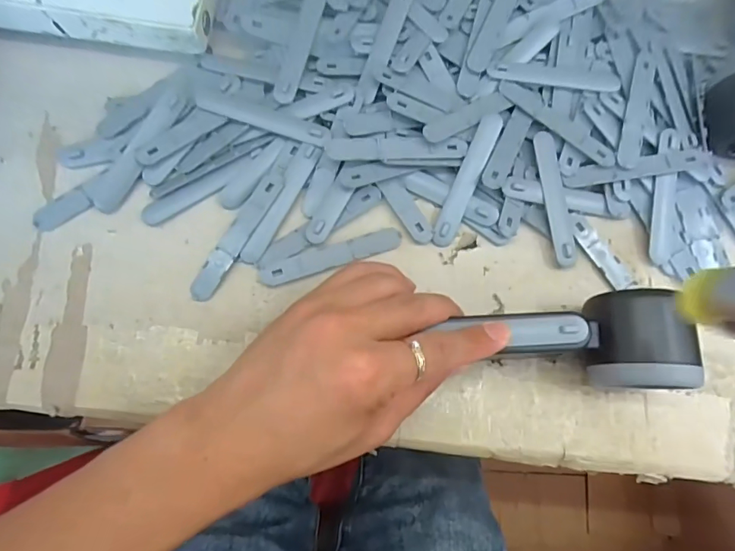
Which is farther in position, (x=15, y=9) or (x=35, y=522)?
(x=15, y=9)

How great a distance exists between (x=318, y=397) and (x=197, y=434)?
6.2 centimetres

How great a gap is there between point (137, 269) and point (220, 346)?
7.3 cm

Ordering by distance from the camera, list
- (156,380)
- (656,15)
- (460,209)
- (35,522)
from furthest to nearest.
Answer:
1. (656,15)
2. (460,209)
3. (156,380)
4. (35,522)

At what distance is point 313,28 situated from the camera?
0.322 m

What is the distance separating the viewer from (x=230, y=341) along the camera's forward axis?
0.285 m

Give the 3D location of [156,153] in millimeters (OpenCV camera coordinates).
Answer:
(-139, -81, 298)

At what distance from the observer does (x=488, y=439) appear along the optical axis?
0.278m

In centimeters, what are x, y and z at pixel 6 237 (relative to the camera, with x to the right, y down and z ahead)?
(-22.6, -2.4, 28.3)

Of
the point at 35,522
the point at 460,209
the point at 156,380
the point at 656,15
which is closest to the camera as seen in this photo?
the point at 35,522

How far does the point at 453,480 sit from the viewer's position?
1.547 ft

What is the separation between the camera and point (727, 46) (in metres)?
0.346

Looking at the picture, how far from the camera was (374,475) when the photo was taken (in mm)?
498

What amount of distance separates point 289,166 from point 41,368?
198 mm

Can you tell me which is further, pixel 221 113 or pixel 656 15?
pixel 656 15

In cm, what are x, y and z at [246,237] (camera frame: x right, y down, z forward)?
(-7.9, -2.5, 29.5)

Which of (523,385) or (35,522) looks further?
(523,385)

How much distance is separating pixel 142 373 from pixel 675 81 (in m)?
0.419

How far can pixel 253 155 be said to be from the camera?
30.9 cm

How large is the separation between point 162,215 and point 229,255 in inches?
2.13

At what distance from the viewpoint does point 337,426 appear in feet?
0.669

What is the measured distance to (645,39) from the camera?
1.091ft

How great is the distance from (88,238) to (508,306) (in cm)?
27.8
